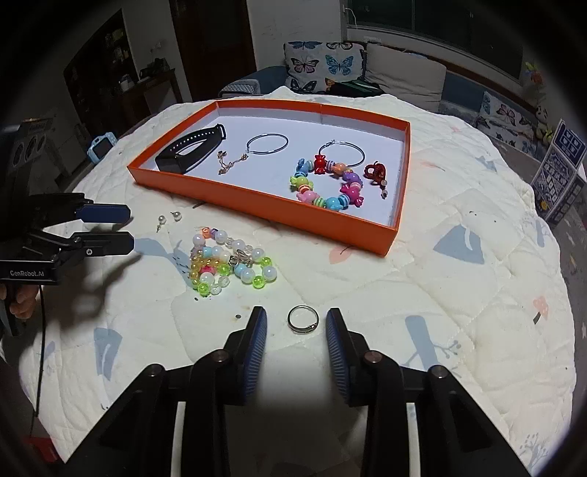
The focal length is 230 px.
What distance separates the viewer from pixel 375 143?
0.762ft

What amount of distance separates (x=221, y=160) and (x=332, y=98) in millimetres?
258

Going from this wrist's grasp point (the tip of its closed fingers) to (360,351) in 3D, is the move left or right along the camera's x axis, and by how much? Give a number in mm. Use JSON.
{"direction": "right", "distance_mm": 26}

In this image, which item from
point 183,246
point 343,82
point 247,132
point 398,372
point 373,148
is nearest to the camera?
point 398,372

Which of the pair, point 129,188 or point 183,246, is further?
point 129,188

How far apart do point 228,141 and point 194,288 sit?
0.205m

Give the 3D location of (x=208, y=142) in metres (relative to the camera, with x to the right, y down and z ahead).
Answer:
(-0.104, -0.134, 0.232)

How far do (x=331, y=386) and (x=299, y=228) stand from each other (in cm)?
10.8

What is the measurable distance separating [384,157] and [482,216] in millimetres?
121

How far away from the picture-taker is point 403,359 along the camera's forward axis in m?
0.104

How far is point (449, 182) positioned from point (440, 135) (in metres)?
0.131

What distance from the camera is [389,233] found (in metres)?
0.129

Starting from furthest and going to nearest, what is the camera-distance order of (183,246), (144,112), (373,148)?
(144,112), (373,148), (183,246)

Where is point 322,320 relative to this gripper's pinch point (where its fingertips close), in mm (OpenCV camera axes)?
(15, 2, -4)

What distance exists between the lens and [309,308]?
0.429 feet

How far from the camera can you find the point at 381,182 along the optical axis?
18.5 centimetres

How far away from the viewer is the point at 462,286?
0.403 ft

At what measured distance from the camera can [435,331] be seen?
0.109 meters

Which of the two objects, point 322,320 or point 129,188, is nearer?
point 322,320

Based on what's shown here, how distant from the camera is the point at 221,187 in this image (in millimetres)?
163

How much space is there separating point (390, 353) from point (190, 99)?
9.502 ft

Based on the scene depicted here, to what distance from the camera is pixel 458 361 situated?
96 millimetres

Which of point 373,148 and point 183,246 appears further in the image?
point 373,148

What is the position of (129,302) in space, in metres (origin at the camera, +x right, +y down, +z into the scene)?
(-0.129, 0.037, 0.138)

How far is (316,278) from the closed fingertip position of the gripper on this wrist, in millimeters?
28

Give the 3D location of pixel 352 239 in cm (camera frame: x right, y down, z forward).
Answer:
(3.9, -1.0, 14.9)

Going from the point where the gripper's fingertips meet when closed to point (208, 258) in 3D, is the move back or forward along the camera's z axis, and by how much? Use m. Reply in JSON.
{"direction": "forward", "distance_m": 0.021}
